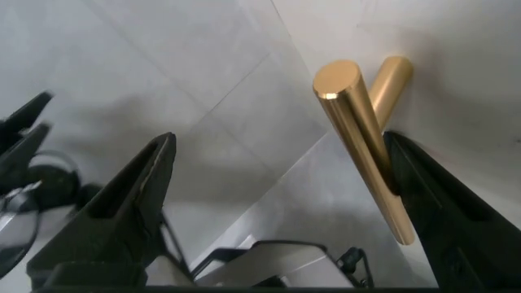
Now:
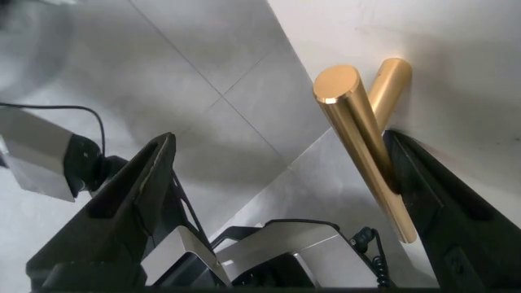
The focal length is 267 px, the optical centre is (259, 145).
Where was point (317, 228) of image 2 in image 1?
[304, 249]
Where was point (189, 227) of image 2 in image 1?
[169, 257]
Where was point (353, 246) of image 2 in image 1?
[341, 267]
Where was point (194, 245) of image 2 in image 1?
[175, 276]
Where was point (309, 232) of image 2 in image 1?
[296, 254]
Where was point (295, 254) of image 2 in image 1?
[282, 277]
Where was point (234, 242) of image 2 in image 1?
[221, 264]
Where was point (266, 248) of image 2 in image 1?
[254, 271]
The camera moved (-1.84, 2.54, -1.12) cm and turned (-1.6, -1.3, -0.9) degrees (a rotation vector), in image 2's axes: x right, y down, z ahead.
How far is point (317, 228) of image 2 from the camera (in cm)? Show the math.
In image 1: (304, 249)
Lens distortion: small
Without the rotation = (304, 249) rotated by (1.6, 1.3, 0.9) degrees = (308, 242)
Disparity in y = 242 − 228 = 14 px
Pixels from centre = 242 − 145 = 97 px
Depth = (focal length × move down − pixels from centre × move ahead) ÷ disparity = (267 × 2.54 − 97 × (-1.12)) ÷ 14 = (678.18 − (-108.64)) ÷ 14 = 786.82 ÷ 14 = 56.2 cm
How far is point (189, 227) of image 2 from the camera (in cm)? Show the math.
In image 1: (169, 257)
Lens distortion: small
Without the rotation = (169, 257) rotated by (1.6, 1.3, 0.9) degrees = (175, 246)
Disparity in y = 246 − 227 = 19 px
Pixels from centre = 246 − 145 = 101 px
Depth = (focal length × move down − pixels from centre × move ahead) ÷ disparity = (267 × 2.54 − 101 × (-1.12)) ÷ 19 = (678.18 − (-113.12)) ÷ 19 = 791.3 ÷ 19 = 41.6 cm
